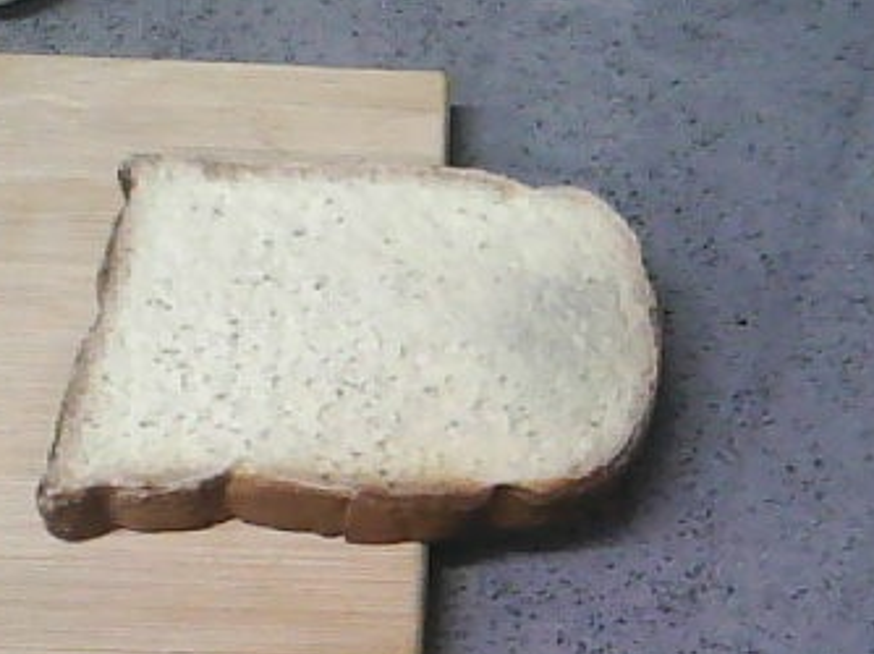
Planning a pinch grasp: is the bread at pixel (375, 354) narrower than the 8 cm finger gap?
no
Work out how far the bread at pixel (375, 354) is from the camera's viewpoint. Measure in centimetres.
Estimated at 30.7 cm.
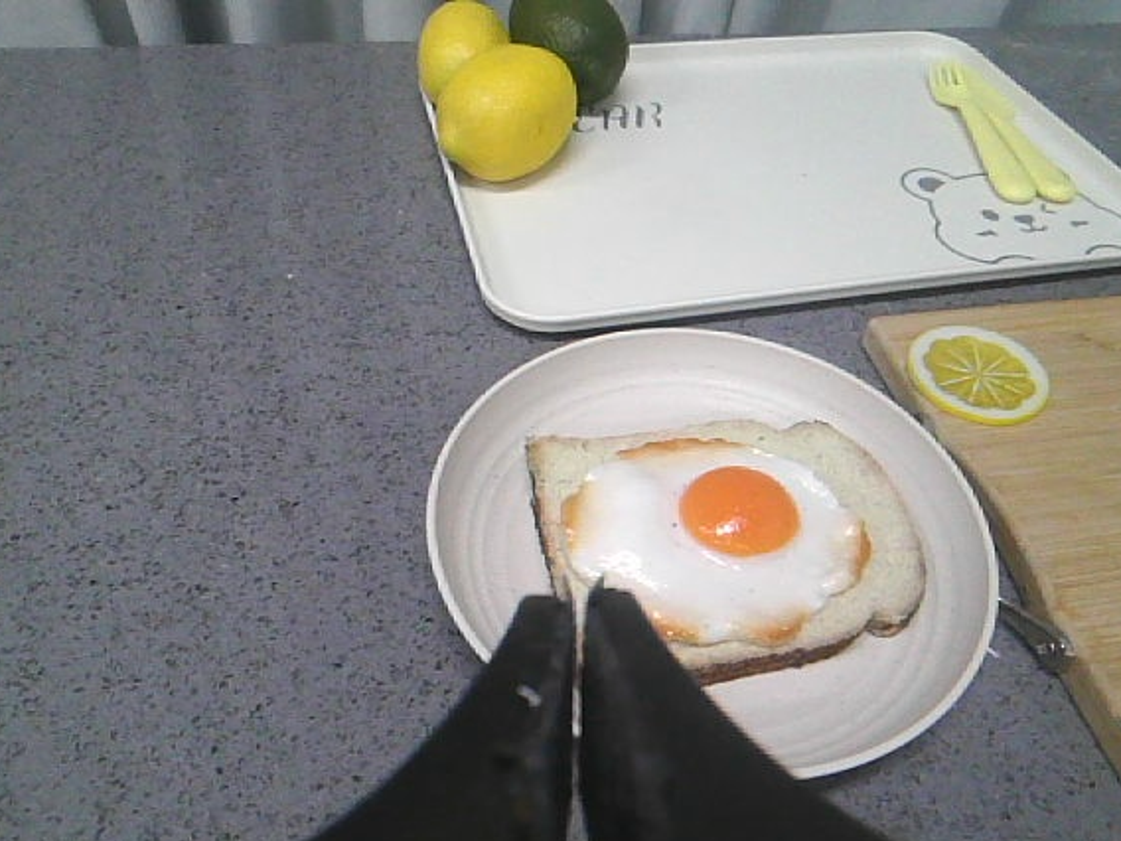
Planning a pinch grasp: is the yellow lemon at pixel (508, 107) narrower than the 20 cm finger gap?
yes
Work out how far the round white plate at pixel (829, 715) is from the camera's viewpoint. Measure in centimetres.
Estimated at 31.2 cm.
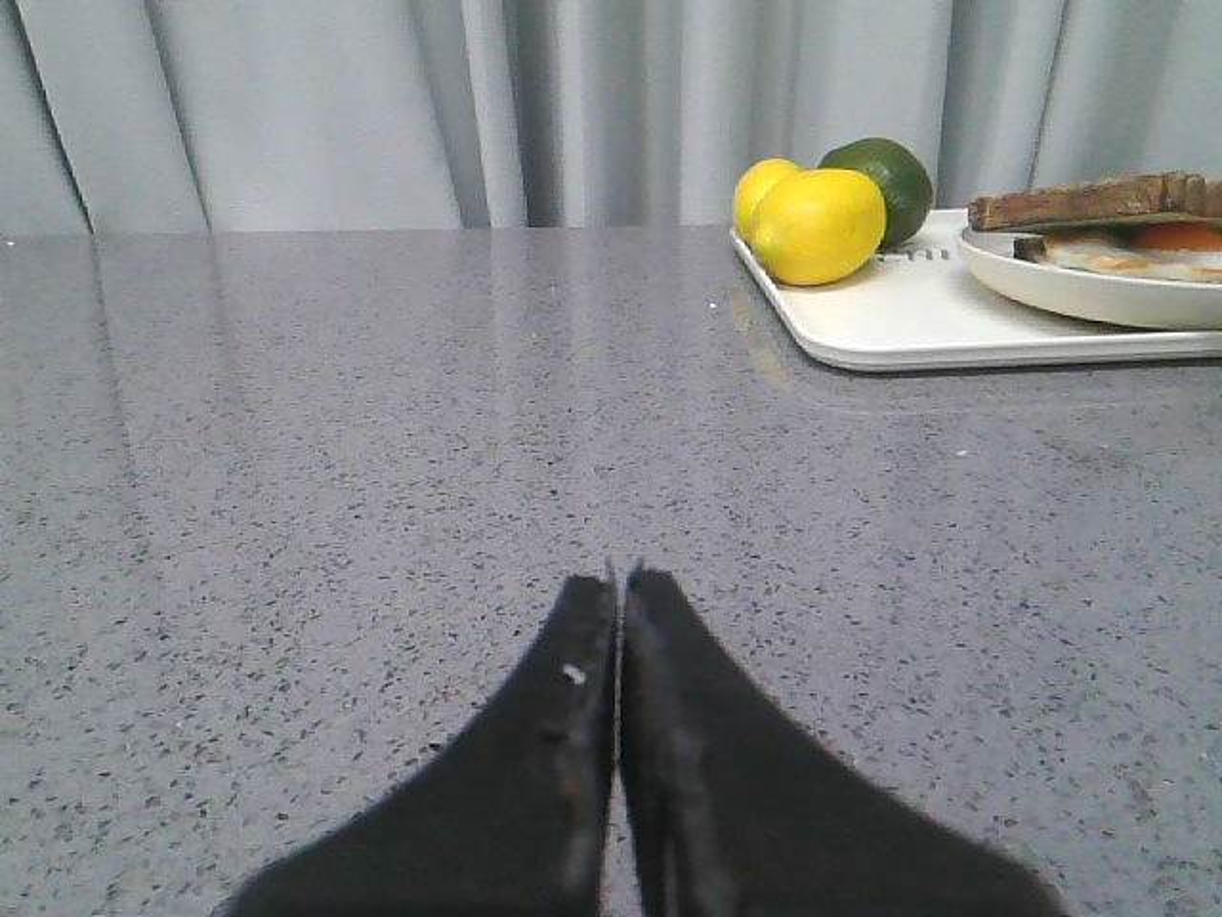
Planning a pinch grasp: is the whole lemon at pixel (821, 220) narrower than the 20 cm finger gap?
yes
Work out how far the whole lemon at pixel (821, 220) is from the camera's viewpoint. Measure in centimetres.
Estimated at 50.1 cm.
